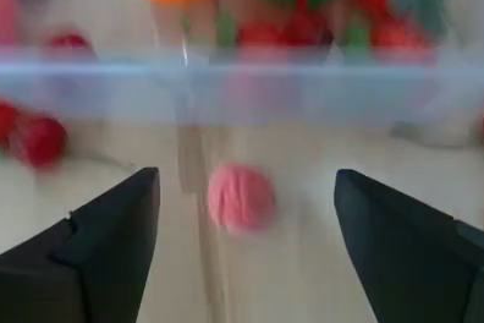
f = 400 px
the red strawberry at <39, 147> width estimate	2.1 cm
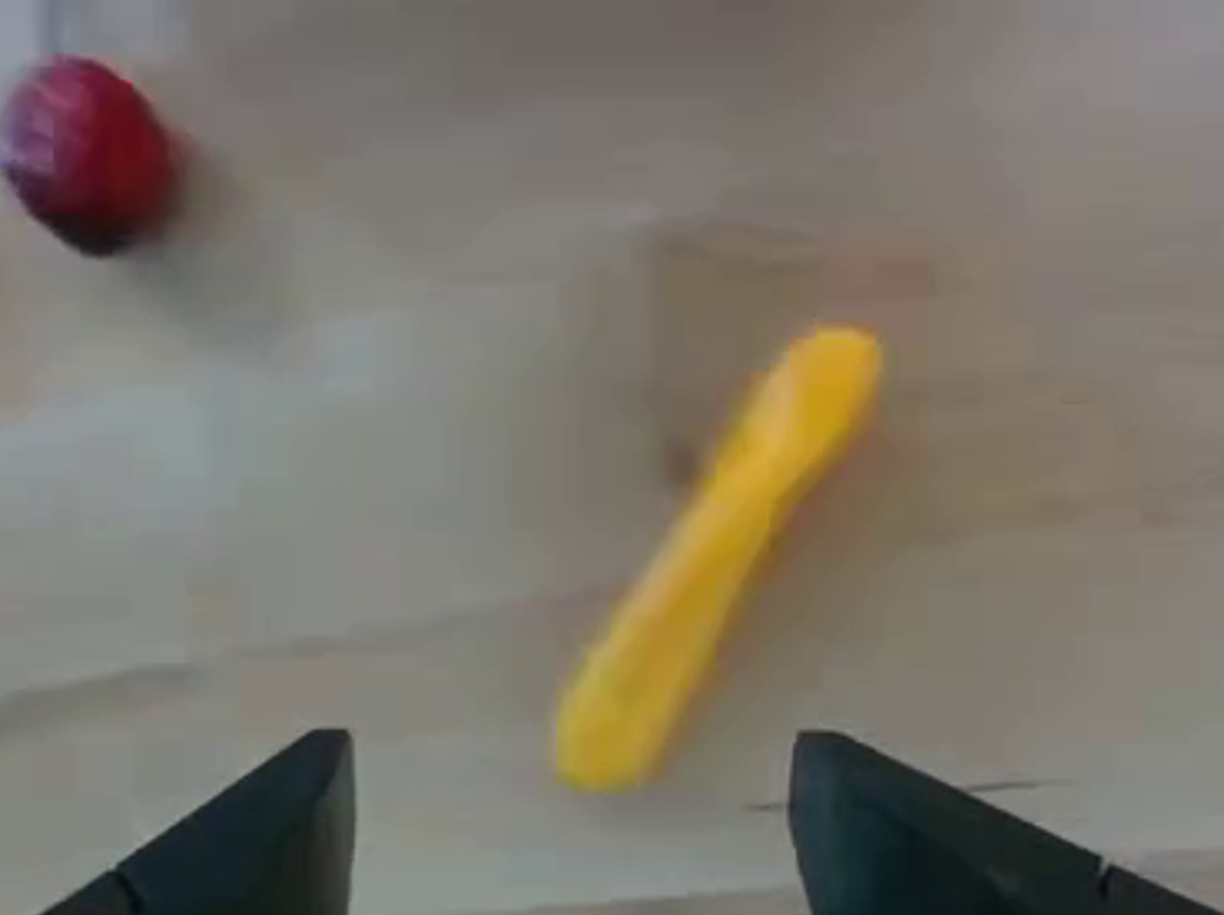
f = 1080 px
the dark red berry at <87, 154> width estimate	2.0 cm
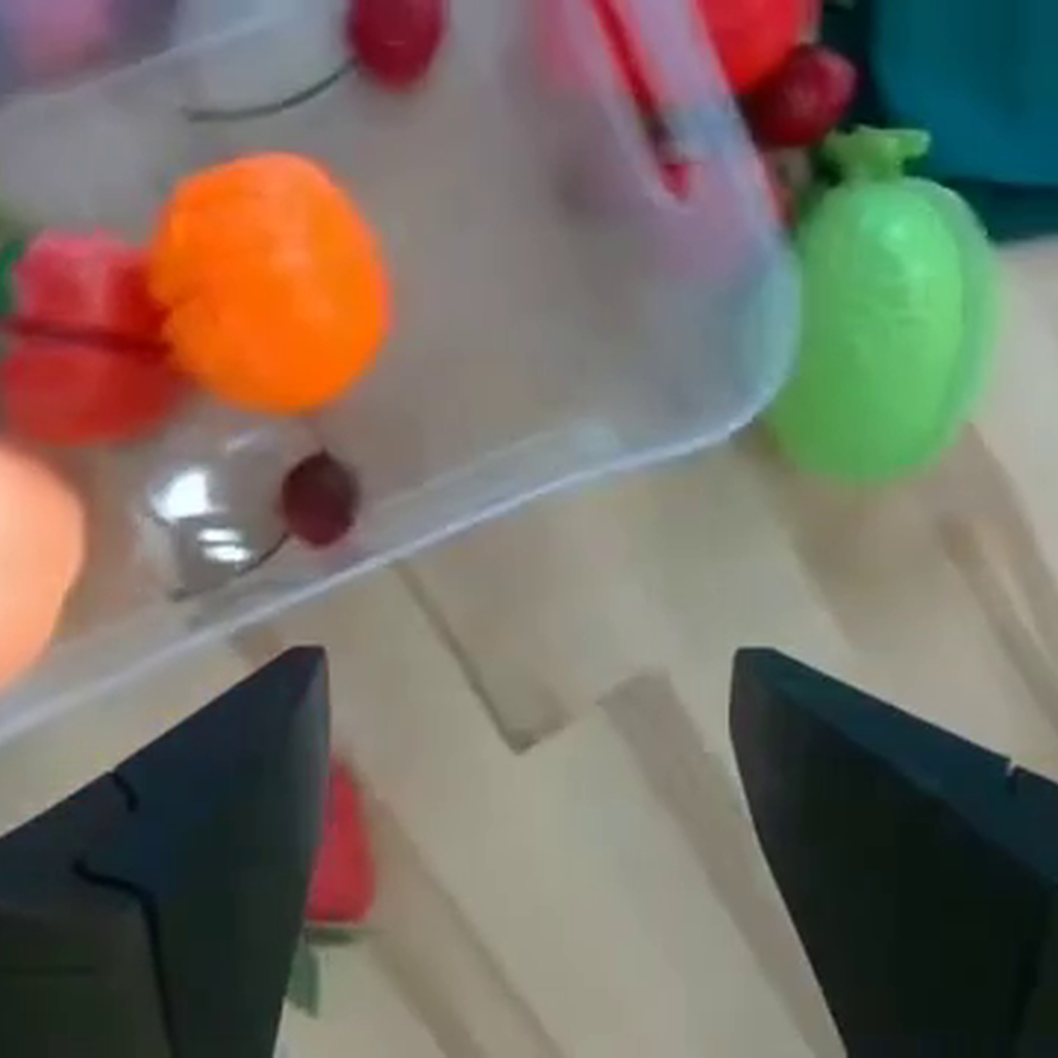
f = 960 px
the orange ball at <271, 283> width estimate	4.5 cm
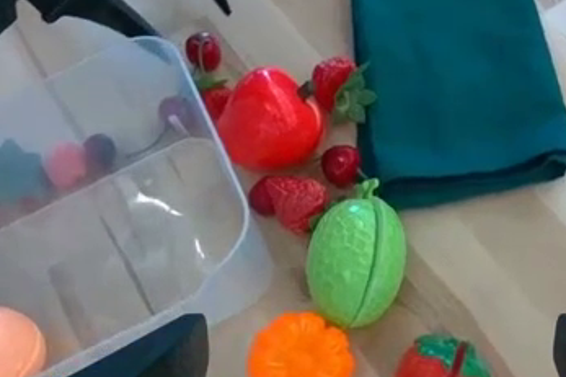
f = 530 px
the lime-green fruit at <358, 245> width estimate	4.8 cm
